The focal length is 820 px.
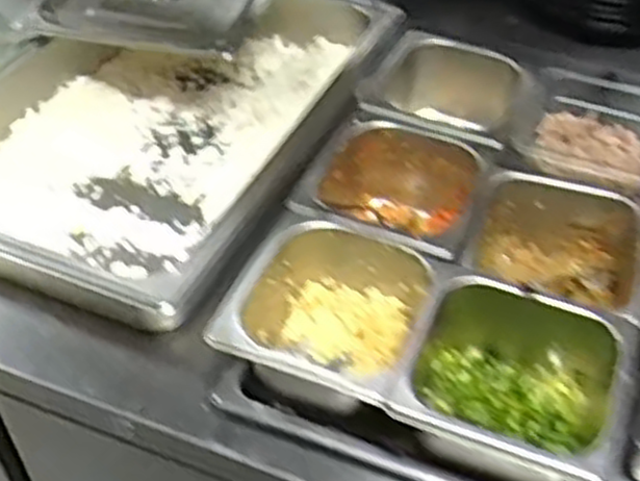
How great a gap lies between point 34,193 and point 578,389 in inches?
23.81

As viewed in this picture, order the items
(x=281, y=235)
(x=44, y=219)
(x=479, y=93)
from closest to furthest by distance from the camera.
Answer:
1. (x=281, y=235)
2. (x=44, y=219)
3. (x=479, y=93)

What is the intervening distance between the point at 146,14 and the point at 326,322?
0.495 metres

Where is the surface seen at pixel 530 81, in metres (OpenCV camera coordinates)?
(0.247, -0.186, 0.964)

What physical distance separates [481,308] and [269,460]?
8.80 inches

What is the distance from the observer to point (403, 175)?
0.894 metres

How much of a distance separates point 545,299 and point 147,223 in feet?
1.423

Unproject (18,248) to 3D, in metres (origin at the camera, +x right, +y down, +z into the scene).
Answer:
(-0.263, 0.007, 0.730)

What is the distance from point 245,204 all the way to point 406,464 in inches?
10.80

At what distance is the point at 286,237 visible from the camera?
746 millimetres

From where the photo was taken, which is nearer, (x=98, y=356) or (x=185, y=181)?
(x=98, y=356)

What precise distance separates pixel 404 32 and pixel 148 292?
51.2cm

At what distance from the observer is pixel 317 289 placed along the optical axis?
0.793 metres

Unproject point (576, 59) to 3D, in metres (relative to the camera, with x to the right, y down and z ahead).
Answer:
(0.367, -0.259, 1.177)

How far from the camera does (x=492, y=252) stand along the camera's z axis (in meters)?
0.862

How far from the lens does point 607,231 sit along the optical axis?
2.655 feet

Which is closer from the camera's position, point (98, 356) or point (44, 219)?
point (98, 356)

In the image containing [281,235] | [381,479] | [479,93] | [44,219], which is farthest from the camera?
[479,93]

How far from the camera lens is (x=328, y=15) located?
107.3cm

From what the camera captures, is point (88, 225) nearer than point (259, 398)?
No

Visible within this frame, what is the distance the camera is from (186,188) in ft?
3.087

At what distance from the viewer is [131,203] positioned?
2.994ft

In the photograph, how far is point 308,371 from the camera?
0.633 metres
